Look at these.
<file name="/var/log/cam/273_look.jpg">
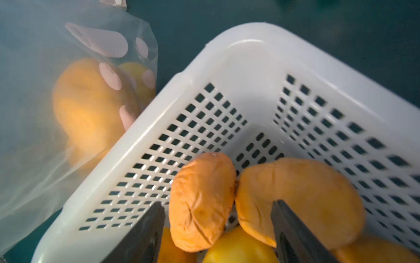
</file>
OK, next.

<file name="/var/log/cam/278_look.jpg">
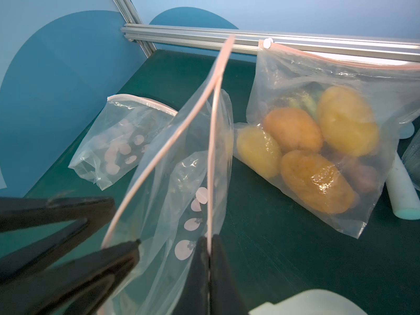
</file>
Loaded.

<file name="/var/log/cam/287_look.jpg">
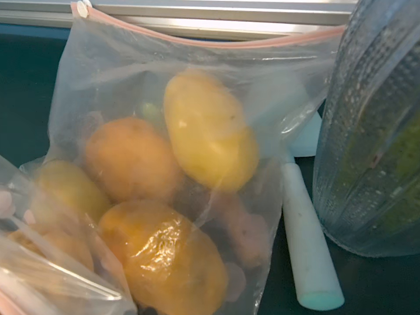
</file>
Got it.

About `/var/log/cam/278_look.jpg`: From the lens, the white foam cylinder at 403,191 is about 22.3 centimetres away.
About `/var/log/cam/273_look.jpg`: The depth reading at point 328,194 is 10.9 centimetres.
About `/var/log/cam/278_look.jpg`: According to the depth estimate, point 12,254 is 8.7 centimetres from the camera.
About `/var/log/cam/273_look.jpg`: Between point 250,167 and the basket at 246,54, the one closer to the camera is the basket at 246,54.
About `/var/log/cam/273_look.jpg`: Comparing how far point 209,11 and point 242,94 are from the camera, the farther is point 209,11.
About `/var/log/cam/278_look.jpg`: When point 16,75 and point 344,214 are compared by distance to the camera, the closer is point 344,214.
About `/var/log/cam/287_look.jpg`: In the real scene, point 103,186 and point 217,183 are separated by 8.5 centimetres, point to point.
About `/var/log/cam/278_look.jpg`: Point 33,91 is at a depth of 42.0 centimetres.
